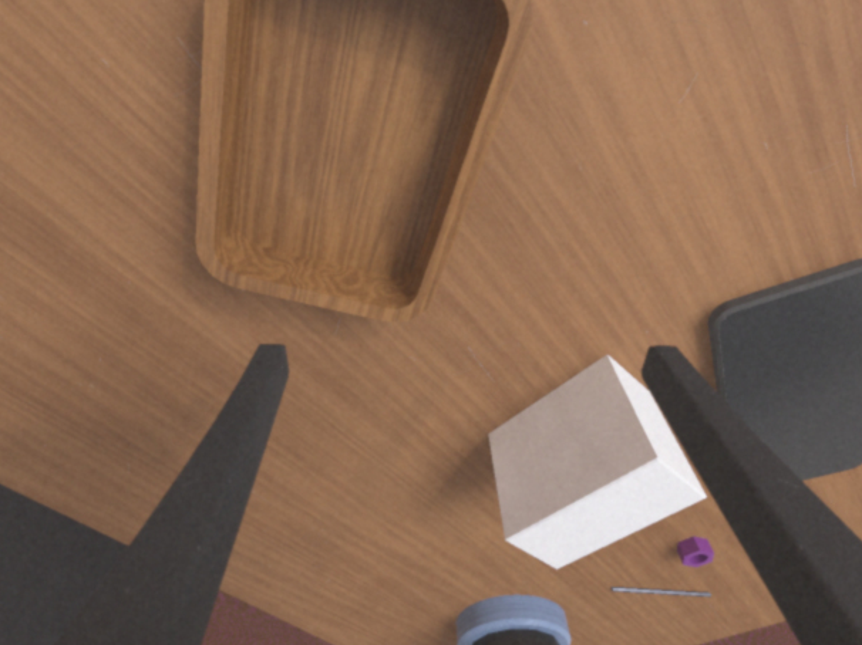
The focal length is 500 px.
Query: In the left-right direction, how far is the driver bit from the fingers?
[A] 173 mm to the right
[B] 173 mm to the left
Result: A
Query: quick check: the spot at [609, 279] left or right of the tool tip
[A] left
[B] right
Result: B
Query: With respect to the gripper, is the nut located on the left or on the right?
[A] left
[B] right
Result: B
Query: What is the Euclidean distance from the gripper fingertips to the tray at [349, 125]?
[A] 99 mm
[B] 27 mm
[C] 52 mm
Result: A
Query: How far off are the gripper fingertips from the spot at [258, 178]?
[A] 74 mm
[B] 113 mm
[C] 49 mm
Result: B
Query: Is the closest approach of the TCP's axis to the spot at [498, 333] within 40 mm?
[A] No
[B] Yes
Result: A
